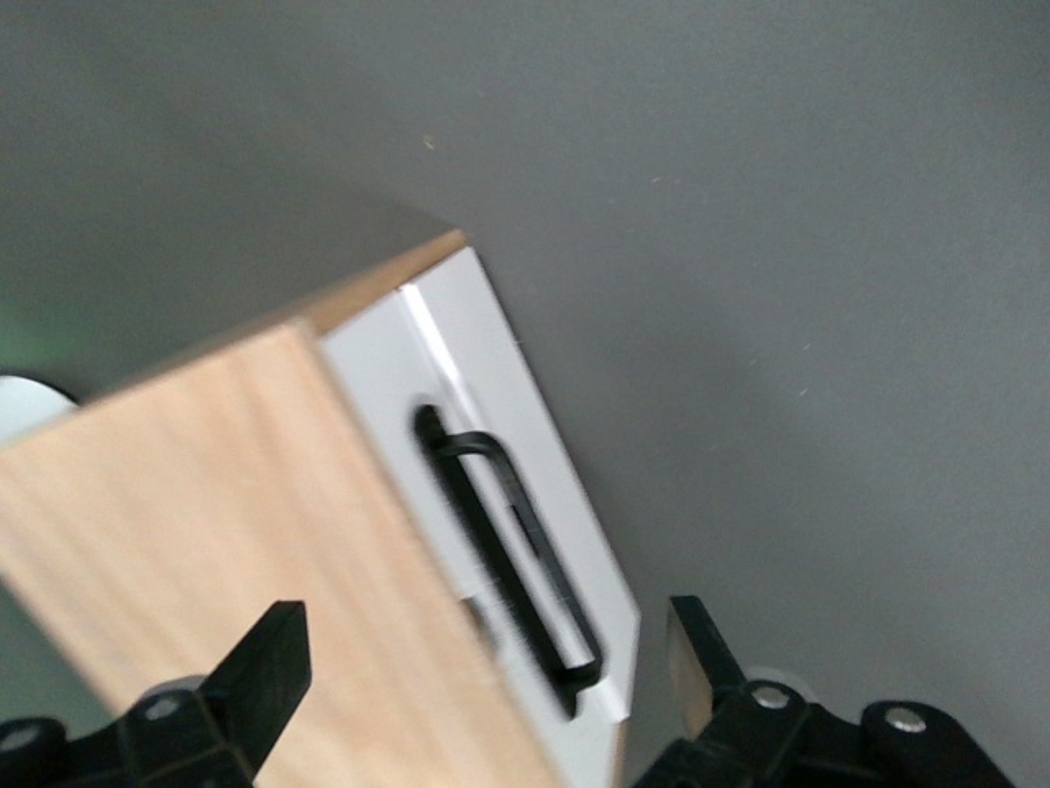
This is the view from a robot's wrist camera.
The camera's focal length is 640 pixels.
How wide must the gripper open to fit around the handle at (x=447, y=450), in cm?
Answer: 3.5 centimeters
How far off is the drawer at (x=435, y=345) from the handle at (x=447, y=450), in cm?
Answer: 6.1 centimeters
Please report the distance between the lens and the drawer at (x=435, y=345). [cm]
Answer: 34.0 centimeters
